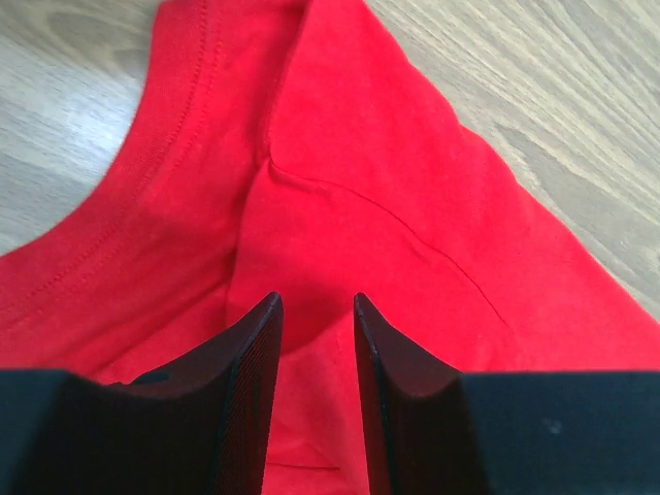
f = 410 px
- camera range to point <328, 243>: 8.2 inches
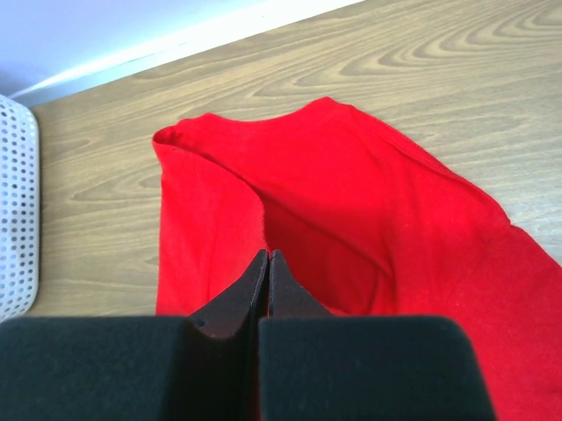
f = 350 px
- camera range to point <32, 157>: 18.4 inches
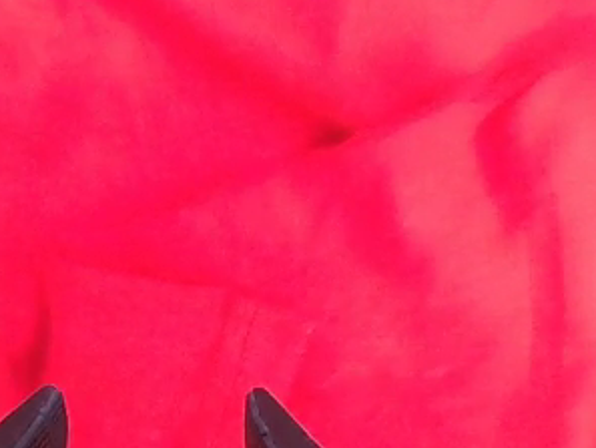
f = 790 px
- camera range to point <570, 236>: 10.0 inches
